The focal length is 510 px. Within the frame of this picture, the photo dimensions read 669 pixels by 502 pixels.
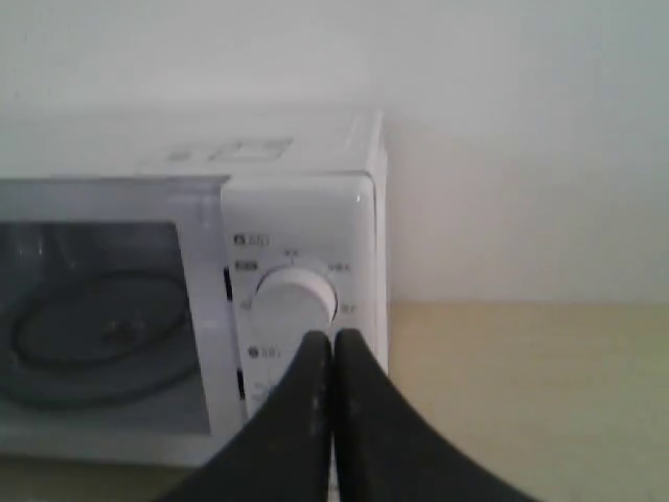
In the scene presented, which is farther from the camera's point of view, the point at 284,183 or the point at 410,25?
the point at 410,25

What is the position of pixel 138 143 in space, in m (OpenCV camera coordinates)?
(-0.156, -0.068, 0.416)

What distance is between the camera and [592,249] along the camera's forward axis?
2.011 feet

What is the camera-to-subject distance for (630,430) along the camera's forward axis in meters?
0.45

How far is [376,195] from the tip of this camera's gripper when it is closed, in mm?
186

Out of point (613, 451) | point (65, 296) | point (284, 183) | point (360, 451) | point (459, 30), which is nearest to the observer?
point (360, 451)

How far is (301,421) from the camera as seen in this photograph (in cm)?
7.8

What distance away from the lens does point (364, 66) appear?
560mm

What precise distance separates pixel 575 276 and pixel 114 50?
60.6 cm

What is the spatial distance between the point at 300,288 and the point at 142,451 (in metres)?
0.24

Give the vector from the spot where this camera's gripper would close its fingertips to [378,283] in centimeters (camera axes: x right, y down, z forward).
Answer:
(2.9, 0.2, 19.8)

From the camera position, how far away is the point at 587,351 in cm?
56.1

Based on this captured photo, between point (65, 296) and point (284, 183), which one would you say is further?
point (65, 296)

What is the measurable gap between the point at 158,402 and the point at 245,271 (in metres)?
0.22

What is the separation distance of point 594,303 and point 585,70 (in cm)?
28.4

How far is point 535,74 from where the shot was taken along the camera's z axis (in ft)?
1.77

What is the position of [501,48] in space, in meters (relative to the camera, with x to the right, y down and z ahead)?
(0.174, -0.185, 0.535)

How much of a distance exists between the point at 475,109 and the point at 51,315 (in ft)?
1.72

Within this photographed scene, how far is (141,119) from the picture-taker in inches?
21.95

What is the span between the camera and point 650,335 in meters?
0.59

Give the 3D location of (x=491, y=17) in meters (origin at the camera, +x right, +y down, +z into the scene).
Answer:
(0.161, -0.213, 0.524)

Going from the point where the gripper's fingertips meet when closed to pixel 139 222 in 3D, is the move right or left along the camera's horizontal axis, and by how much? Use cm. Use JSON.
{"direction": "left", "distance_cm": 11.9}

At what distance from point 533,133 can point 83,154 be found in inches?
17.54

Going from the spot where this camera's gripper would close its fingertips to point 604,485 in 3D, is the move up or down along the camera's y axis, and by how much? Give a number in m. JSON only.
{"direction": "down", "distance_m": 0.162}

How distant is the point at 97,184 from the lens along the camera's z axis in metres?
0.32

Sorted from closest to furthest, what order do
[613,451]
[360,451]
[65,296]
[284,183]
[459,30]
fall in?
[360,451] → [284,183] → [613,451] → [459,30] → [65,296]

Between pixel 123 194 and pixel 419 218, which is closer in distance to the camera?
pixel 123 194
